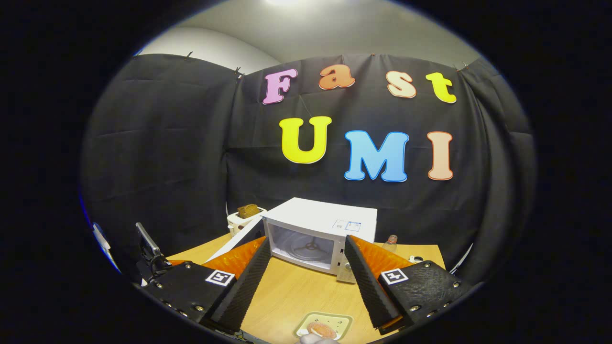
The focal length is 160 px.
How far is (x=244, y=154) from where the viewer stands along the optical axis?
3.323 ft

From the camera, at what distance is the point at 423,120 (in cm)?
61.1

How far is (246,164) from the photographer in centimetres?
101.4

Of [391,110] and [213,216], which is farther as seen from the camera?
[213,216]

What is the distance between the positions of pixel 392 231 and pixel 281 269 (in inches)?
24.45

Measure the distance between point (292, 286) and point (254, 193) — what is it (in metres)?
0.773

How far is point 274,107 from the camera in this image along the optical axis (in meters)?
0.949

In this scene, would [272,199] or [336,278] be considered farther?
[272,199]

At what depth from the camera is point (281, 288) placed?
0.375m

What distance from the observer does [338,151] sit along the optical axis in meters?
0.818

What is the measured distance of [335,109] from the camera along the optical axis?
80.7 centimetres

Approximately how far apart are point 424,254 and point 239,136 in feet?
4.592

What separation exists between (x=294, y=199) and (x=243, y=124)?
75.0cm

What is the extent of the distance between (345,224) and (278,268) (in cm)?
32.6

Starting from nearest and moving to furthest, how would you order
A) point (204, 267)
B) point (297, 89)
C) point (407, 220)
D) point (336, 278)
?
point (204, 267) < point (336, 278) < point (407, 220) < point (297, 89)

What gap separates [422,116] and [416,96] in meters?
0.151

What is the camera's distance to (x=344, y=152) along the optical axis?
80.4 cm

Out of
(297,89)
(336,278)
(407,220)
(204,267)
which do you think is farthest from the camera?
(297,89)

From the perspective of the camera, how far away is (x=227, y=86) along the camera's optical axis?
38.05 inches

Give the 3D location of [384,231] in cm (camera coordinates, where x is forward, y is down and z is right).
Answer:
(73.0, 35.7, 43.1)

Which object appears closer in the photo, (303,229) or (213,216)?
(303,229)

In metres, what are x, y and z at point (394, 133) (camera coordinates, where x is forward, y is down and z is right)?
(0.692, -0.251, 0.460)

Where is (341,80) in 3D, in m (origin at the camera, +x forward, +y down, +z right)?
(0.774, -0.669, 0.216)
